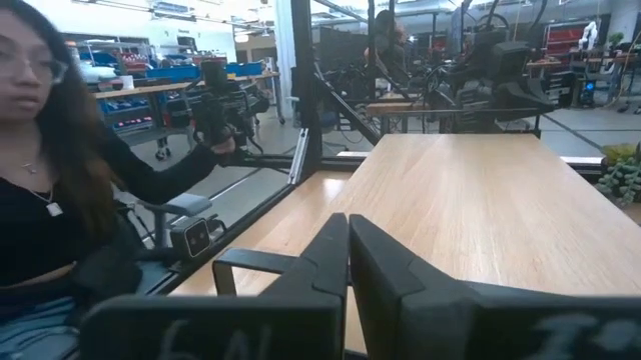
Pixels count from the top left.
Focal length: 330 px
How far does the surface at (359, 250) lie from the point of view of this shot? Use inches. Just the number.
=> 3.6
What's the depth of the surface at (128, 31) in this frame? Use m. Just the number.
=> 4.075
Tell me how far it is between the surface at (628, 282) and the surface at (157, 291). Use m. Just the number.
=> 0.436
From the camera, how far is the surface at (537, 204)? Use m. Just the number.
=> 0.230
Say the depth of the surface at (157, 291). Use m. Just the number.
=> 0.401
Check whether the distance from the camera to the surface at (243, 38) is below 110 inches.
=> no
